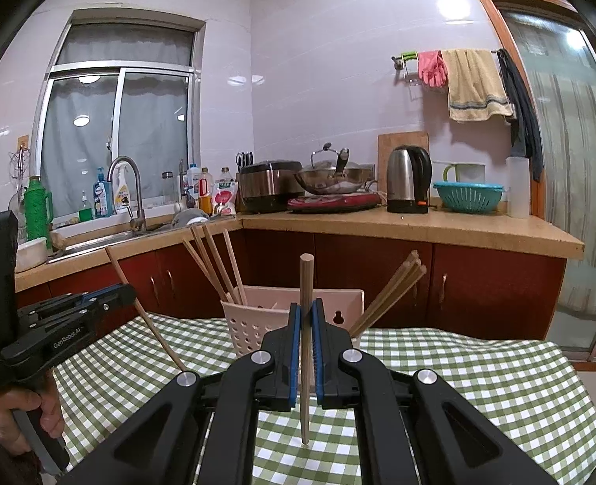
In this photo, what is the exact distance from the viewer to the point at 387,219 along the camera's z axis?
625 mm

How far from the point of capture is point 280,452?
199 millimetres

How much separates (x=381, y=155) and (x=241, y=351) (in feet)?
3.424

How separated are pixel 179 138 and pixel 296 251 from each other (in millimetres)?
1249

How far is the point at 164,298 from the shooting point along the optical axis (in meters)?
0.713

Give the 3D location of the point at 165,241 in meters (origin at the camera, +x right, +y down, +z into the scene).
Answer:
(-0.436, -0.007, 0.709)

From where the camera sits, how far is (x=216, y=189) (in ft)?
3.968

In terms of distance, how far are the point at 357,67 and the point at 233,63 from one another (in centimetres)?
97.3

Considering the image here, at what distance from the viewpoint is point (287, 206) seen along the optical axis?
106.9 cm

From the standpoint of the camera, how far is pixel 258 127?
1592 mm

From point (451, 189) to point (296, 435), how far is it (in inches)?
31.72

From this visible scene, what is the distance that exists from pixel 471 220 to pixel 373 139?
0.706m

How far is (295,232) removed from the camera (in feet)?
2.569

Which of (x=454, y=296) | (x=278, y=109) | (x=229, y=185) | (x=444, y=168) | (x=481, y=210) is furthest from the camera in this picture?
(x=278, y=109)

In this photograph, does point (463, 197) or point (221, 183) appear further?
point (221, 183)

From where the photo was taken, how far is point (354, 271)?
667 mm

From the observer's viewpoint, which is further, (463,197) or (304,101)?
(304,101)

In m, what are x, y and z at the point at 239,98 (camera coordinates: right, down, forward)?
(-0.433, -1.051, 1.499)

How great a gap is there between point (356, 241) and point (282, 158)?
3.420 ft

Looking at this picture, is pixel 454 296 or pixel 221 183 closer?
pixel 454 296

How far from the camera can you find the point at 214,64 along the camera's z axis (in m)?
1.290

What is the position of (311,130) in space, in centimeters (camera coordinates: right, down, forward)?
(7.4, -66.0, 131.1)

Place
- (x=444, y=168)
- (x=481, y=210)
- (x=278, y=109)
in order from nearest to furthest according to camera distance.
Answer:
(x=481, y=210)
(x=444, y=168)
(x=278, y=109)
